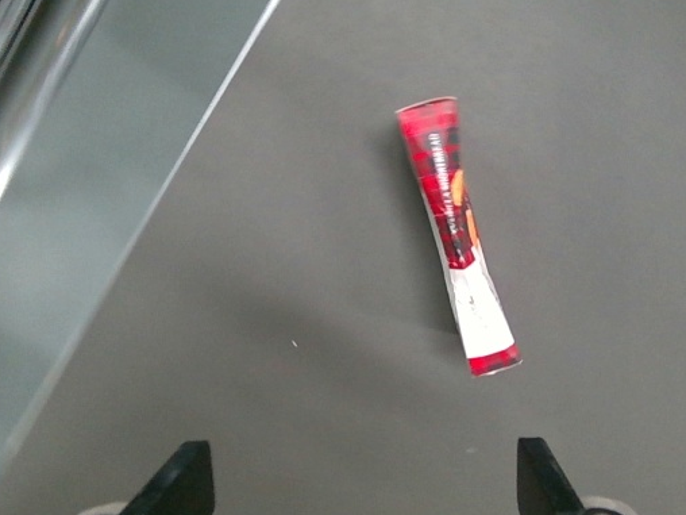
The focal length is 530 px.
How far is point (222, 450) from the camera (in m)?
0.540
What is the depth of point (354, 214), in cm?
48.7
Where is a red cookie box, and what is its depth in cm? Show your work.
Pixel: (458, 234)
Edges: (424, 101), (492, 373)
Size in pixels = √((492 - 424)² + (373 - 101)²) = 280 px
Real size ≈ 21.1 cm
Depth = focal length · real size / size in pixels = 530 · 21.1 / 280 = 39.9 cm
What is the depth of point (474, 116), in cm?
46.9
